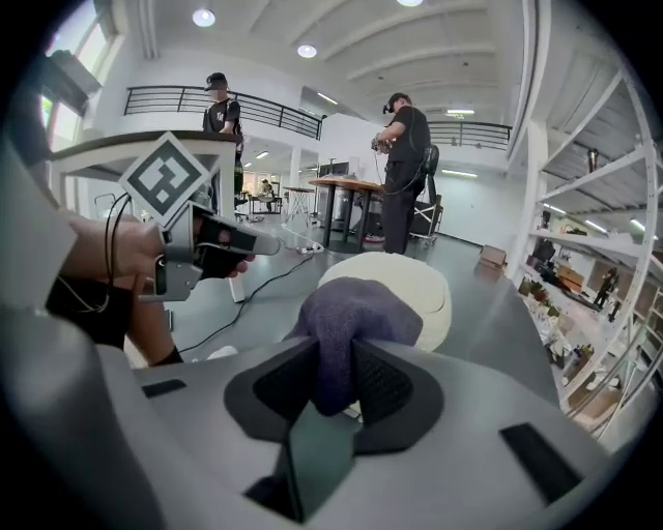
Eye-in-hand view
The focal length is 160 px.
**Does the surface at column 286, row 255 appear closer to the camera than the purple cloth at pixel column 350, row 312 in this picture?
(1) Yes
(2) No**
2

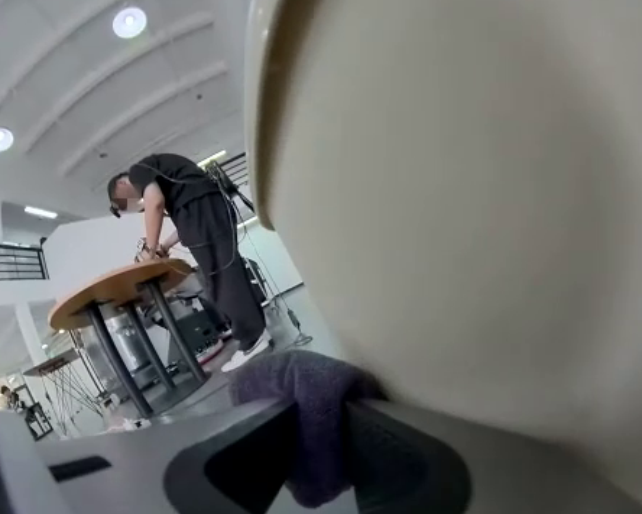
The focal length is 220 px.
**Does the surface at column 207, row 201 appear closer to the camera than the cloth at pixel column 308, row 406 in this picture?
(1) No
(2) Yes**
1

